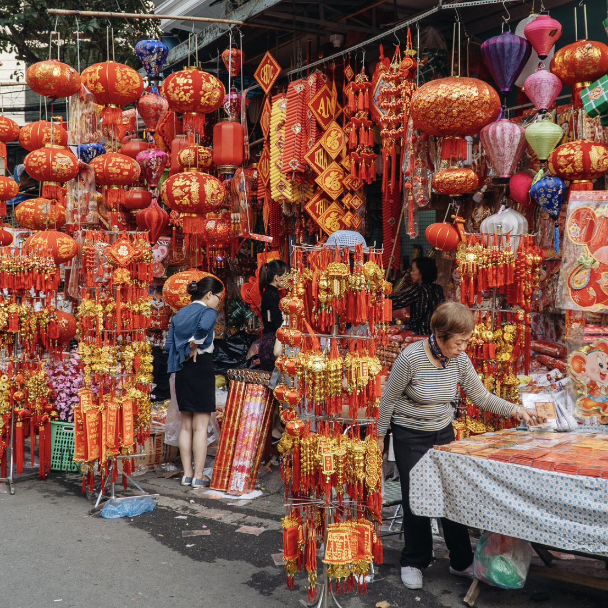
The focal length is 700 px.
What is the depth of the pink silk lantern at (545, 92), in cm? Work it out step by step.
Edge pixels: (528, 76), (551, 106)
Physical size ≈ 26.1 cm
Size in pixels = sqrt((551 - 528)^2 + (106 - 76)^2) = 38 px
Depth = focal length * physical size / size in pixels = 700 * 26.1 / 38 = 480.8 cm
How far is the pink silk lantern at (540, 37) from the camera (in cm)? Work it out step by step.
Edge pixels: (561, 25), (538, 58)
Physical size ≈ 27.0 cm
Size in pixels = sqrt((561 - 538)^2 + (58 - 25)^2) = 40 px
Depth = focal length * physical size / size in pixels = 700 * 27.0 / 40 = 472.5 cm
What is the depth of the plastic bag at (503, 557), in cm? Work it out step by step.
Edge pixels: (474, 551), (529, 565)
Physical size ≈ 27.8 cm
Size in pixels = sqrt((529 - 474)^2 + (565 - 551)^2) = 57 px
Depth = focal length * physical size / size in pixels = 700 * 27.8 / 57 = 341.4 cm
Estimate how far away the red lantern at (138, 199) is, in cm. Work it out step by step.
Edge pixels: (122, 199), (151, 198)
Physical size ≈ 30.8 cm
Size in pixels = sqrt((151 - 122)^2 + (199 - 198)^2) = 29 px
Depth = focal length * physical size / size in pixels = 700 * 30.8 / 29 = 743.4 cm
